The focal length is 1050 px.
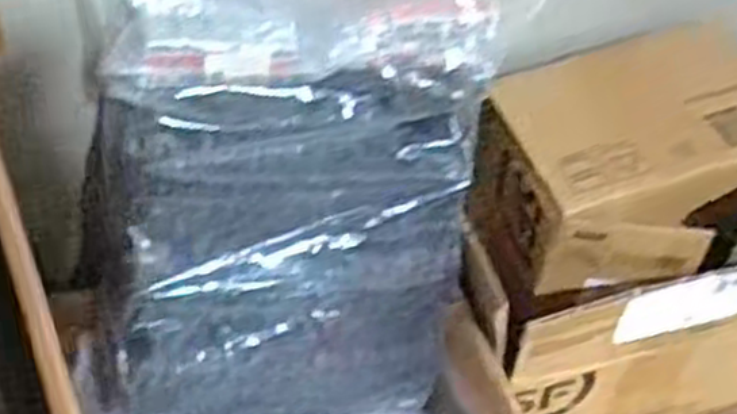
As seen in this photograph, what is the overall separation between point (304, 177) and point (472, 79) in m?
0.092

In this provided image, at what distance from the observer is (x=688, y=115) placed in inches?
22.09

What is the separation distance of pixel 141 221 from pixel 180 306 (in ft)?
0.179

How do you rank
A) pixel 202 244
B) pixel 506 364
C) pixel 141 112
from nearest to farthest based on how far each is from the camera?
pixel 141 112
pixel 202 244
pixel 506 364

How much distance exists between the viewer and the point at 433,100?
0.510 metres

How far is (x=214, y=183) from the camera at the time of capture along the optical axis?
0.488 metres

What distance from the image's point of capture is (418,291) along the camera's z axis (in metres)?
0.556

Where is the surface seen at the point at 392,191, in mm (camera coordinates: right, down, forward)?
(11, -7, 525)

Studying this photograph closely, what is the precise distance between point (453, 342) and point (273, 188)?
138 mm

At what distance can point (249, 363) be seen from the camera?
1.743 ft

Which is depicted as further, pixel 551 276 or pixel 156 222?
pixel 551 276

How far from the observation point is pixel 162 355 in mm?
520

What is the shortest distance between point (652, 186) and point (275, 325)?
0.201 metres

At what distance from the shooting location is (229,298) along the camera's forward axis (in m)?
0.512

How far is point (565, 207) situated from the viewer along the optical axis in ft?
1.753

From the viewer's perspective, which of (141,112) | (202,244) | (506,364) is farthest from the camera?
(506,364)

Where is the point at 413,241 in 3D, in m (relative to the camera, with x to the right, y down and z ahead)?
(0.022, 0.018, 0.543)

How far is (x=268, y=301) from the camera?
0.518m

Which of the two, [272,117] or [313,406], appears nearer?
[272,117]

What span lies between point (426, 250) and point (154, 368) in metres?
0.152

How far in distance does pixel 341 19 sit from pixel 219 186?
0.095 metres

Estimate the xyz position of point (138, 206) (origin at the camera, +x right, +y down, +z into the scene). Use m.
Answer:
(-0.105, 0.000, 0.473)

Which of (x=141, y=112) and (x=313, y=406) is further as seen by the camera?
(x=313, y=406)
